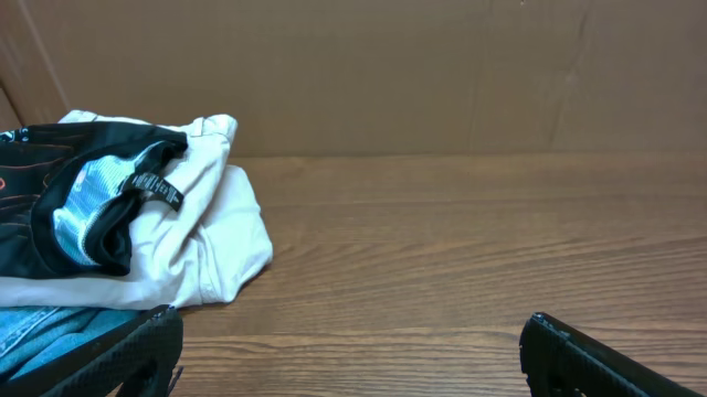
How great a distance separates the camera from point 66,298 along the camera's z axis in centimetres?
27.3

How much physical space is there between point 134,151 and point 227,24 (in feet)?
0.869

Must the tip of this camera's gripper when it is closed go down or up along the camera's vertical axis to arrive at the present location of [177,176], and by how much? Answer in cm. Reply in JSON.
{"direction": "up", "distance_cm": 5.6}

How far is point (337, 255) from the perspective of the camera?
38.7 cm

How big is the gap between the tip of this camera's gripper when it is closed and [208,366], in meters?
0.227

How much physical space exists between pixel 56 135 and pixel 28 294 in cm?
16.6

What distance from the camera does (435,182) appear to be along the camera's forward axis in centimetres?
53.5

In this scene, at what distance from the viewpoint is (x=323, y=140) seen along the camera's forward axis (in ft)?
1.995

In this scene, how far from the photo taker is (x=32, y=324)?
0.258 meters

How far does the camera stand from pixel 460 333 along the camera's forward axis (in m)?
0.296

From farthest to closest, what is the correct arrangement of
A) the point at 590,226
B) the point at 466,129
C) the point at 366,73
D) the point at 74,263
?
1. the point at 466,129
2. the point at 366,73
3. the point at 590,226
4. the point at 74,263

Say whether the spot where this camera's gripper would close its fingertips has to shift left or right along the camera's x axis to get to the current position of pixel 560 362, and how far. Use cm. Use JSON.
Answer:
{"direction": "right", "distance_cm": 4.6}

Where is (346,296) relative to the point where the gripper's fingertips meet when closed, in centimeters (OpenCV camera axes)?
(-0.7, 5.6, 23.9)

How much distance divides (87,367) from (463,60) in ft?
1.915

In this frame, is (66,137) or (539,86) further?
(539,86)

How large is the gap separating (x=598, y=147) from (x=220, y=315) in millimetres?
661

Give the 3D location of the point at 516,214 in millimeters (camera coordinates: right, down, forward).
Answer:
(206, 19, 456)

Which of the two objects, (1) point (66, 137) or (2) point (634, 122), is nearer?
(1) point (66, 137)

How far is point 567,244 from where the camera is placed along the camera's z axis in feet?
1.311

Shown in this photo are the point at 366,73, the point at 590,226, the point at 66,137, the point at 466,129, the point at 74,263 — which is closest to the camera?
the point at 74,263

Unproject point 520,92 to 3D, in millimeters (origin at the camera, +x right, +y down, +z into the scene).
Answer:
(268, -174, 576)

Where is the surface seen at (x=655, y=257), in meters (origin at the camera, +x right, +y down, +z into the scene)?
(0.322, 0.062, 0.379)

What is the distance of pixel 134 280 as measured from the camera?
0.937 ft

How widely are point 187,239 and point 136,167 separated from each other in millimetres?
84

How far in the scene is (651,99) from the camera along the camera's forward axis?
0.589m

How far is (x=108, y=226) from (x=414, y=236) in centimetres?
29.7

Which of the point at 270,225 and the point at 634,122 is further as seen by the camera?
the point at 634,122
